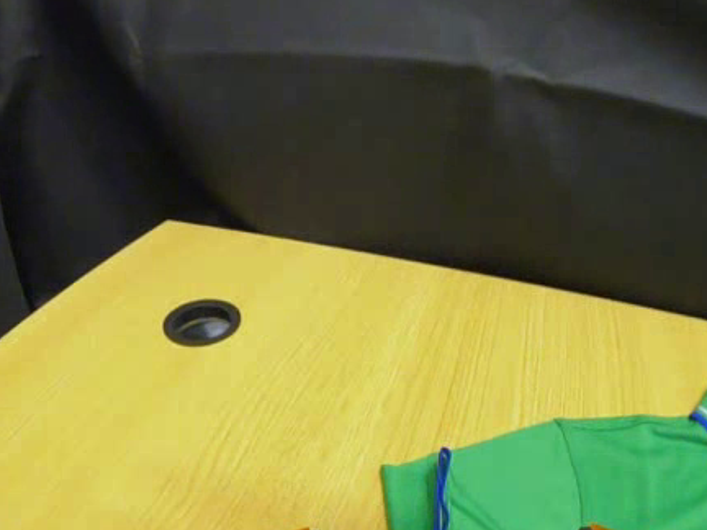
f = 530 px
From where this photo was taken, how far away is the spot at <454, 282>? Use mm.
413 mm
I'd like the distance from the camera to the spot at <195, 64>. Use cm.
41.7 cm
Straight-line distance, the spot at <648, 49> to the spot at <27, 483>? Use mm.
494 mm
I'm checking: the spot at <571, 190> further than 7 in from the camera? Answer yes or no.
Yes
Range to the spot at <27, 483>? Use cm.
21.3 cm
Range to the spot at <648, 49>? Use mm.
307 mm
